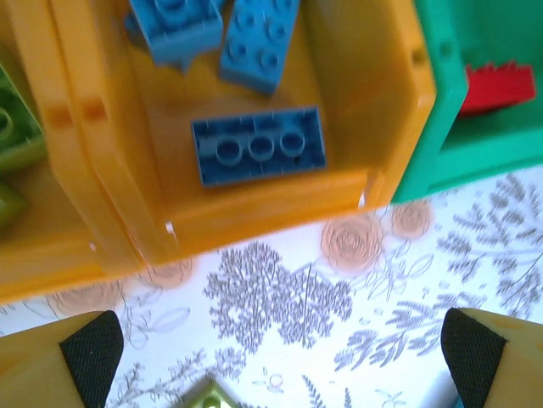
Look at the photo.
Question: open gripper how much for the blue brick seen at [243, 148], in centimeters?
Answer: Roughly 3.0 centimeters.

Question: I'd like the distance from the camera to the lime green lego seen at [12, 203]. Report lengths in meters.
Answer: Maybe 0.144 meters.

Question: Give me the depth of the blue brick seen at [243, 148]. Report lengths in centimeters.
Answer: The blue brick seen at [243, 148] sits about 16.2 centimeters away.

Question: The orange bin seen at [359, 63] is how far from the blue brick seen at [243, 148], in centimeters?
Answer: 6.5 centimeters or so.

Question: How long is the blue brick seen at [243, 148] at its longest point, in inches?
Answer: That's around 2.5 inches.

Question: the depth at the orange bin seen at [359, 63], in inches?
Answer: Somewhere near 5.7 inches.

